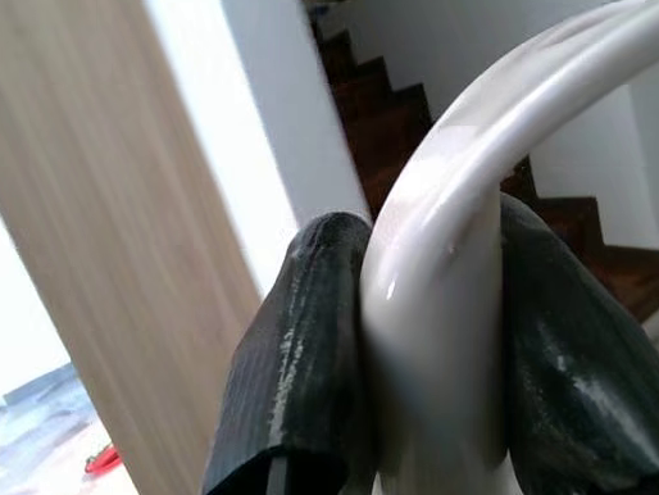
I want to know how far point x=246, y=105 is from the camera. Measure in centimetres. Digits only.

89.2

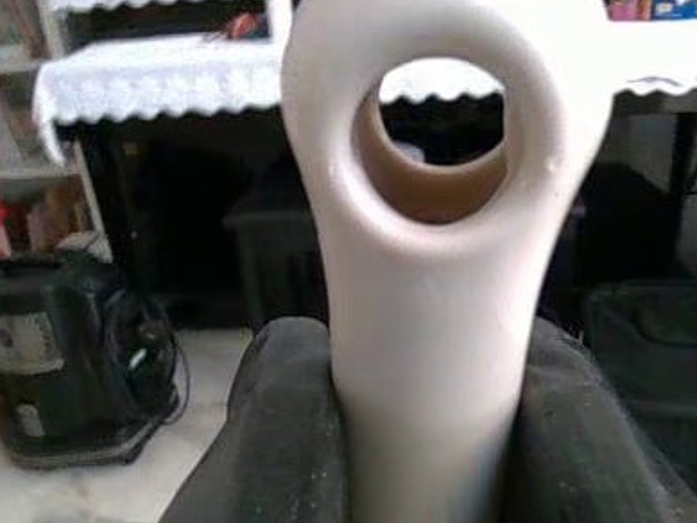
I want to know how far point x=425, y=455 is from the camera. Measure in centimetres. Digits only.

7.3

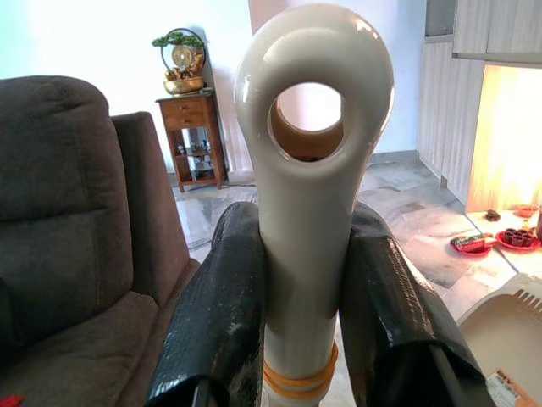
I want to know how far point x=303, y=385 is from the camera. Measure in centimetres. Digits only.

9.8

